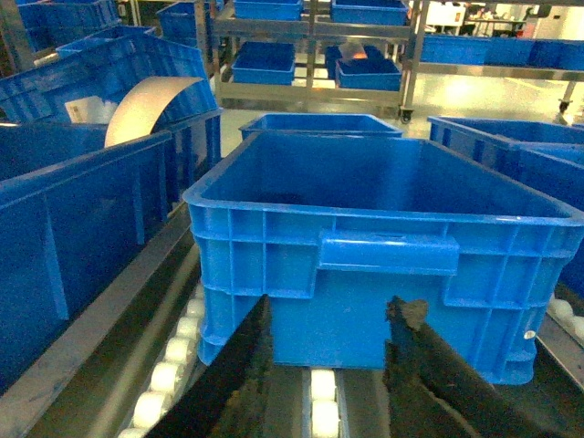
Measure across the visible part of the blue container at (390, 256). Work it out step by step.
Physical size ~ 28.5 cm
Edges: (198, 244), (560, 268)
Apparent size = sqrt((560 - 198)**2 + (268 - 244)**2) = 363 px
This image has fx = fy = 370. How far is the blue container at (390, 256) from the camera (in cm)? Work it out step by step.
Distance = focal length * physical size / apparent size = 370 * 28.5 / 363 = 29.0 cm
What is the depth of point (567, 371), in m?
0.333
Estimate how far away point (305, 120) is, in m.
1.036
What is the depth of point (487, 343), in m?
0.319
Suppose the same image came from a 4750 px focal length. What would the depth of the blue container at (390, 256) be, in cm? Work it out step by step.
Distance = focal length * physical size / apparent size = 4750 * 28.5 / 363 = 372.9 cm
